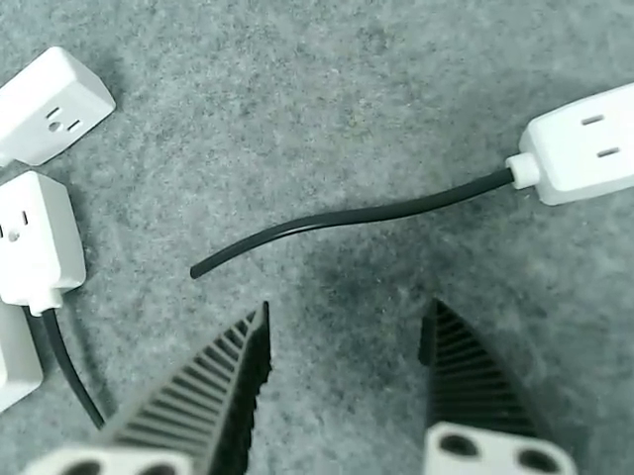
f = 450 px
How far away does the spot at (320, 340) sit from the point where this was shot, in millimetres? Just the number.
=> 153
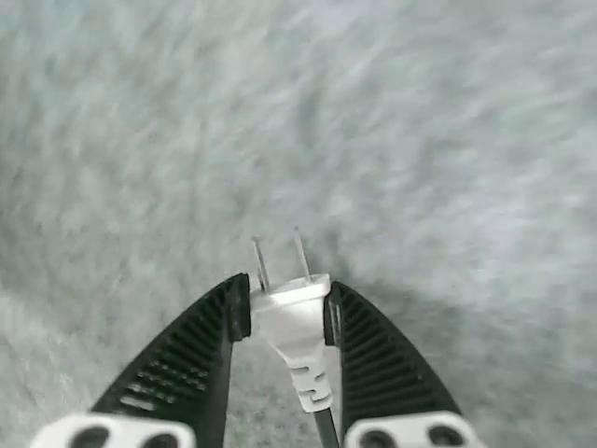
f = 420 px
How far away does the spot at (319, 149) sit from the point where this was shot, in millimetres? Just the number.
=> 126
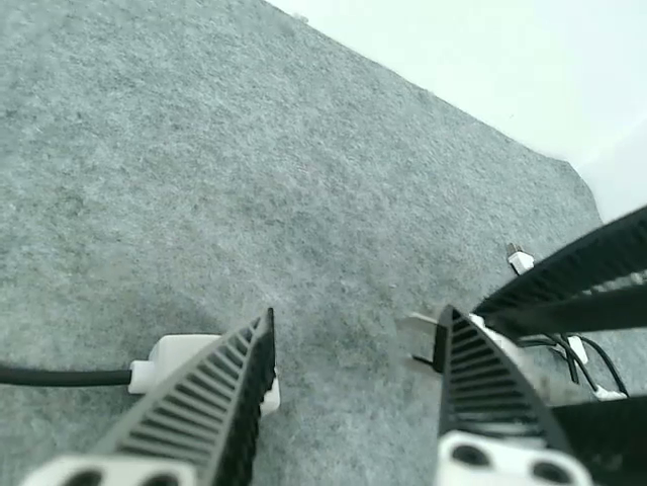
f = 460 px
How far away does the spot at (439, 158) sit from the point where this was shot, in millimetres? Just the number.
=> 305
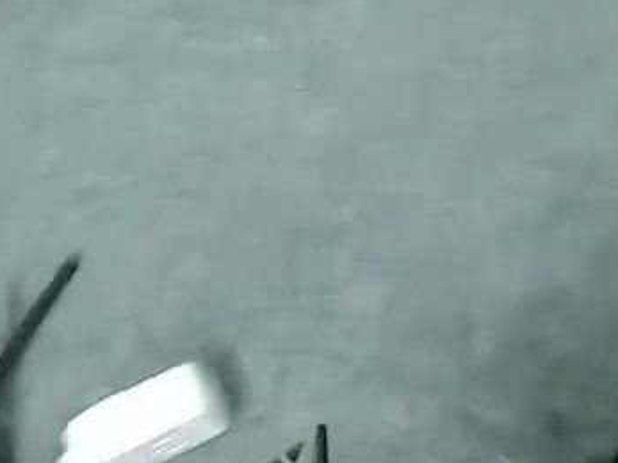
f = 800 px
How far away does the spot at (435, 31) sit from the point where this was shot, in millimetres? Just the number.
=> 327
